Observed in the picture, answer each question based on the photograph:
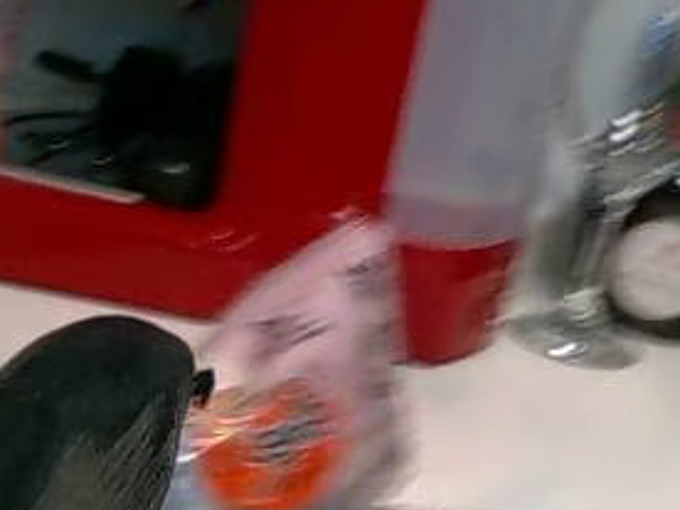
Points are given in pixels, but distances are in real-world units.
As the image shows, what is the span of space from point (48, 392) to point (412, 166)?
1.069 ft

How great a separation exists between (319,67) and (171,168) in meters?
0.074

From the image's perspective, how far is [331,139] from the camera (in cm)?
39.1

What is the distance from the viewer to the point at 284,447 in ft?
0.549

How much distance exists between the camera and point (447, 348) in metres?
0.418

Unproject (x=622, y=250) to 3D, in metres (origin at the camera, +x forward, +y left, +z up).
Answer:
(0.494, -0.143, 0.003)

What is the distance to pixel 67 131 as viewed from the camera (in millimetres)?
494

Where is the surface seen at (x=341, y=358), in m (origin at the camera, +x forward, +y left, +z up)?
(0.183, 0.000, -0.019)

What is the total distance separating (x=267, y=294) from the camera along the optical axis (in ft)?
0.601

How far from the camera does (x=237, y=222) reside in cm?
40.3

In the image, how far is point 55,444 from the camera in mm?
71

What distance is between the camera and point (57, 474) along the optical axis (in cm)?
6.9

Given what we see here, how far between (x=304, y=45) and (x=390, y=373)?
21.2 cm

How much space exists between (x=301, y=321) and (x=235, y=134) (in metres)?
0.225

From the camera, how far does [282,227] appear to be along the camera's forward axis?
40.1cm

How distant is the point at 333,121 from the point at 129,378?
31.1 cm

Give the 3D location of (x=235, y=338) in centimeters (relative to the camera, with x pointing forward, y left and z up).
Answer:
(17.4, 1.8, -1.4)
